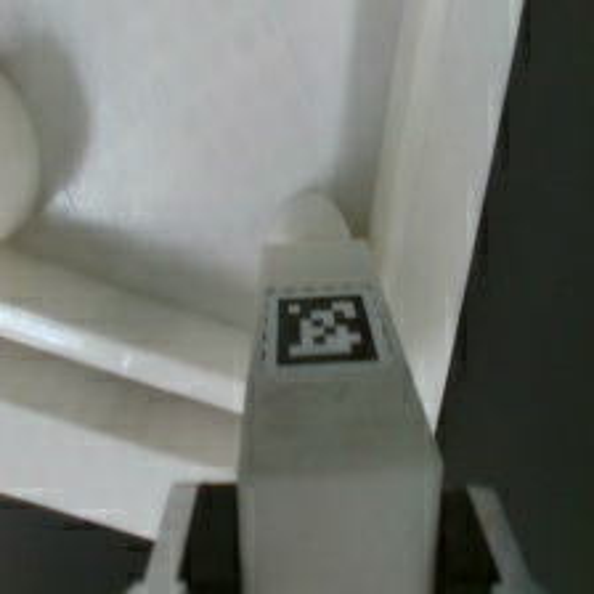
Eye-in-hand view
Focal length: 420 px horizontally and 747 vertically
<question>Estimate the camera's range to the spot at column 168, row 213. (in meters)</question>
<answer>0.15</answer>
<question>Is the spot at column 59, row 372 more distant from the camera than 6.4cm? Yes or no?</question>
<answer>Yes</answer>
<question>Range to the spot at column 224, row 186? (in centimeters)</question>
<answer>15</answer>
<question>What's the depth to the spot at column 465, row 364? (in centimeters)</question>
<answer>17</answer>
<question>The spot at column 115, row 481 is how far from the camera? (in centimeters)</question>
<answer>14</answer>
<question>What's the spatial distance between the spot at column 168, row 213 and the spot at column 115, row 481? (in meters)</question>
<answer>0.05</answer>
